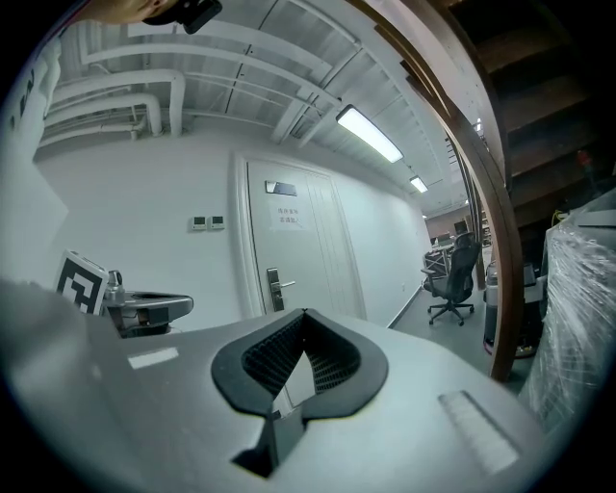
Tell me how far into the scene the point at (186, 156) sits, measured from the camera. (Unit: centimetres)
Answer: Around 73.2 centimetres.
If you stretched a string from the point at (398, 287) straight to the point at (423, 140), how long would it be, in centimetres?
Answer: Around 221.3 centimetres.
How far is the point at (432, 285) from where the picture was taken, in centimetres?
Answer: Around 136.9 centimetres.
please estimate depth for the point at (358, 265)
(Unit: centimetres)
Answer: Around 142.4 centimetres.
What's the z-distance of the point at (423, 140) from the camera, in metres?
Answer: Around 1.524 metres.
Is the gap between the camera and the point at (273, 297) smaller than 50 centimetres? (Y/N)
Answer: N.
